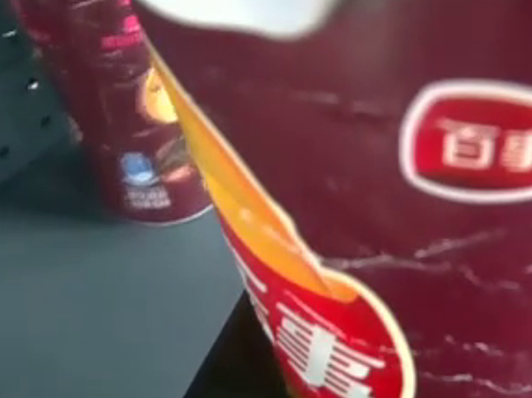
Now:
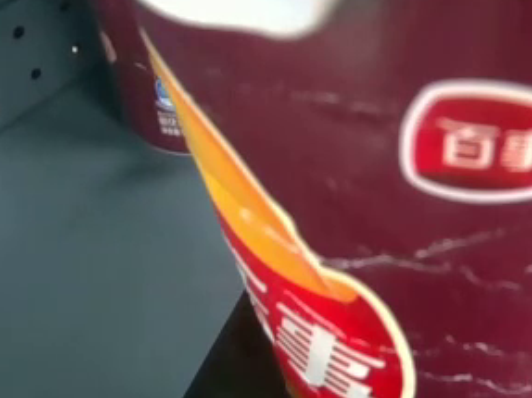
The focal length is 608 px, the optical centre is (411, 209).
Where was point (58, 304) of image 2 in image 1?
[30, 389]
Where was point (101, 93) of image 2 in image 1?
[70, 166]
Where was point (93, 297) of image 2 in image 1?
[66, 379]
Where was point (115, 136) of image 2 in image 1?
[86, 209]
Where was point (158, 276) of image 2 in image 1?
[131, 354]
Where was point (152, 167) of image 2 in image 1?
[124, 240]
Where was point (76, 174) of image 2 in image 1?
[47, 252]
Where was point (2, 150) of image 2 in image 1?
out of view
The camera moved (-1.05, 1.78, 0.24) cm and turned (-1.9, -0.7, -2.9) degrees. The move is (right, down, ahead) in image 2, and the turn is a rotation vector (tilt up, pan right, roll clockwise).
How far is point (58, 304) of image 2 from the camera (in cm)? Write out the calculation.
Same point in image 1: (30, 389)
Lens distortion: small
Without the rotation = (30, 389) rotated by (1.9, 0.7, 2.9) degrees = (36, 347)
Shift in y = 347 - 304 = 43 px
Pixels from centre = 347 - 209 = 138 px
Depth = (focal length × move down - pixels from centre × move ahead) / shift = (608 × 1.78 - 138 × 0.24) / 43 = (1082.24 - 33.12) / 43 = 1049.12 / 43 = 24.4 cm
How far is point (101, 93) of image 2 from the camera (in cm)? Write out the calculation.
Same point in image 1: (70, 166)
Lens distortion: small
Without the rotation = (70, 166) rotated by (1.9, 0.7, 2.9) degrees = (82, 129)
Shift in y = 129 - 93 = 36 px
Pixels from centre = 129 - 209 = -80 px
Depth = (focal length × move down - pixels from centre × move ahead) / shift = (608 × 1.78 - (-80) × 0.24) / 36 = (1082.24 - (-19.2)) / 36 = 1101.44 / 36 = 30.6 cm
